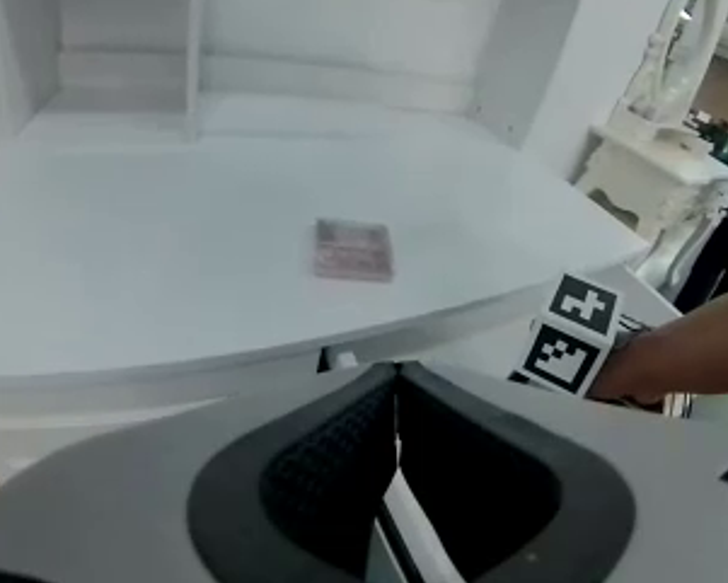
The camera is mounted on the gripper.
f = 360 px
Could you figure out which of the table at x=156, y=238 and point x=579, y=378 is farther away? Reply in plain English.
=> Farther: the table at x=156, y=238
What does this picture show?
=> A dark gripper points toward a white desk with a small, flat pinkish item on it, while a person's hand is near a cube with black and white markers on the right.
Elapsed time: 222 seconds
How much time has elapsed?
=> The elapsed time is 222 seconds.
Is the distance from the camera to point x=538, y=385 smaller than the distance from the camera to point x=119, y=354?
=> No
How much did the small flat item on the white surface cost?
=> I can't tell its price from the photo.
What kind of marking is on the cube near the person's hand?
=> It has black and white square patterns that look like printed tracking markers.
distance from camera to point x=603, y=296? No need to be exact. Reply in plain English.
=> It's 289 millimetres away.
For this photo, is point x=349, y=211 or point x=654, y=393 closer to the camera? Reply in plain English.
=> The nearer one is point x=654, y=393.
